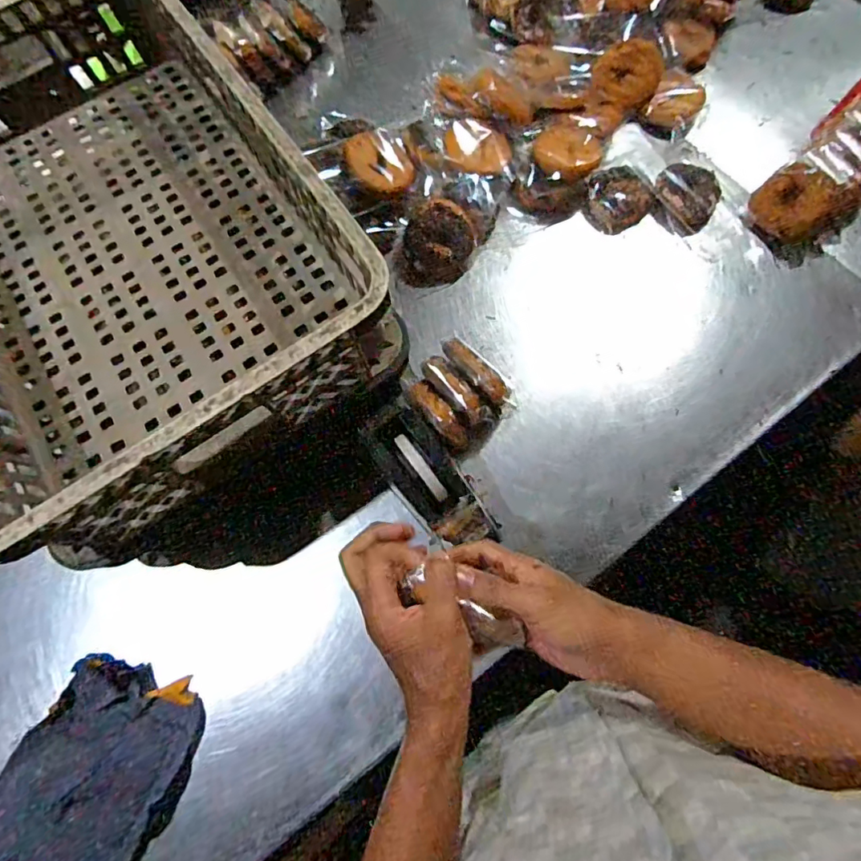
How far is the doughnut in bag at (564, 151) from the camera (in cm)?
75.4
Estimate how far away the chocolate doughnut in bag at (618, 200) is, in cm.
76.8
